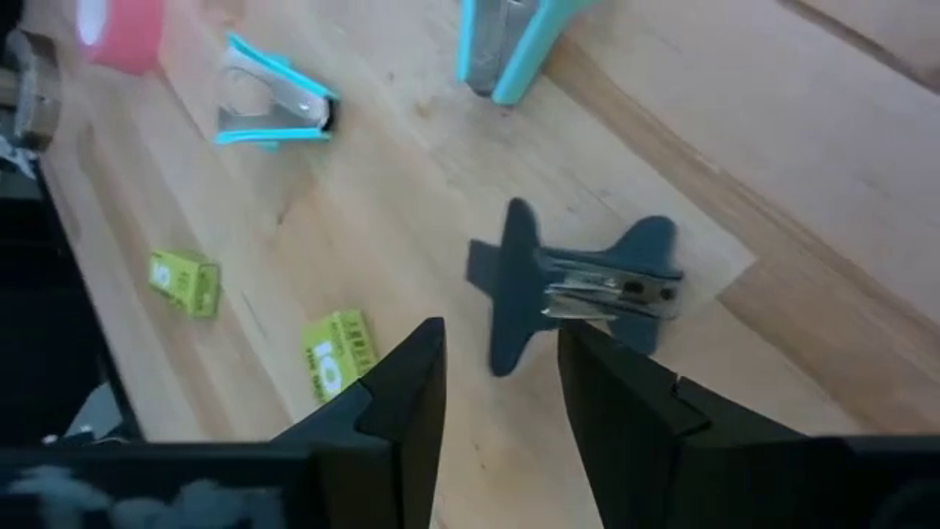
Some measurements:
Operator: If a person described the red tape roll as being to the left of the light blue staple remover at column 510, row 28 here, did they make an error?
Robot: no
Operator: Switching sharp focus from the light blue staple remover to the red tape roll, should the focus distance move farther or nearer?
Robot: farther
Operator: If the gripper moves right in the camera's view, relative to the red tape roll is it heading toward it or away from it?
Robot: away from it
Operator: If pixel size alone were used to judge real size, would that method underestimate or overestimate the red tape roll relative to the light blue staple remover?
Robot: underestimate
